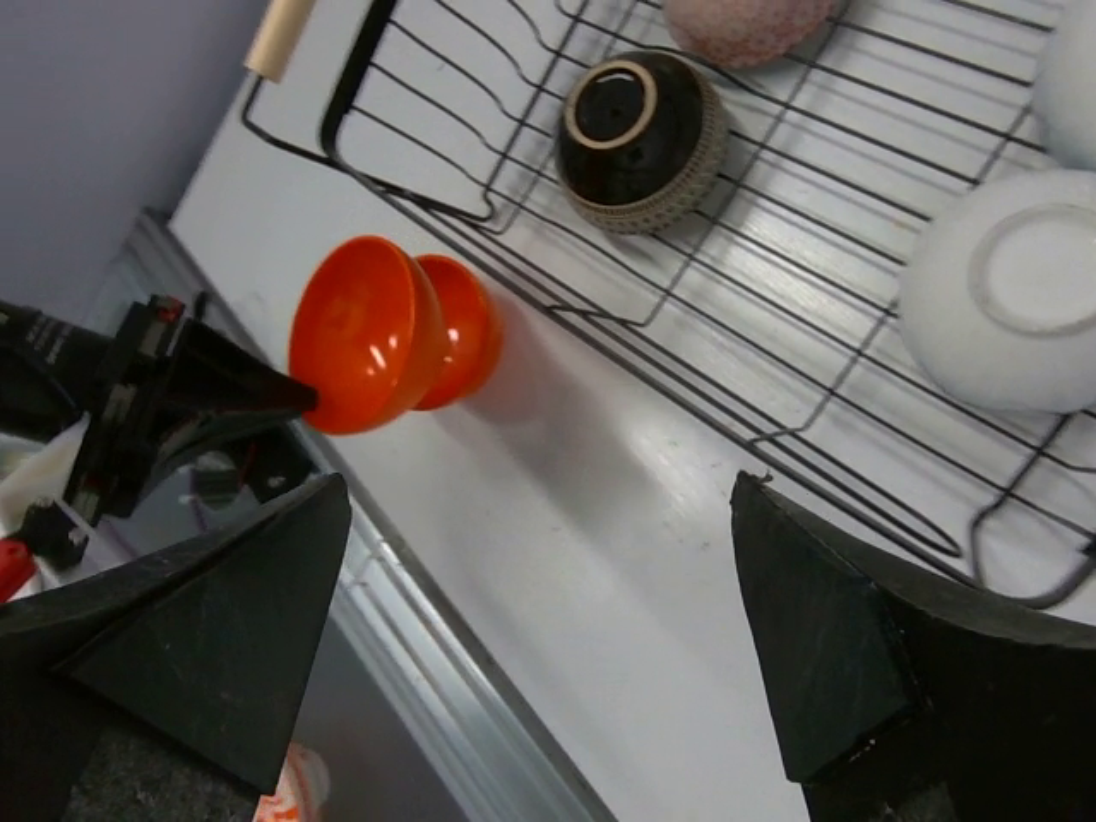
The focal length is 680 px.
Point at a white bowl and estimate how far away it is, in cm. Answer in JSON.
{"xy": [999, 278], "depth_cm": 28.5}
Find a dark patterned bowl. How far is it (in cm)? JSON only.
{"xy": [641, 144], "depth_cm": 37.7}
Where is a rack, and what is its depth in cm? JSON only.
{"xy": [756, 312], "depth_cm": 42.1}
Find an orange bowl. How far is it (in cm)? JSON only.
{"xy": [367, 341], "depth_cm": 40.9}
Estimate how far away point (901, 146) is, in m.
0.383
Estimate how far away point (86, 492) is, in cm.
28.5
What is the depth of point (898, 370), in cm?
37.9
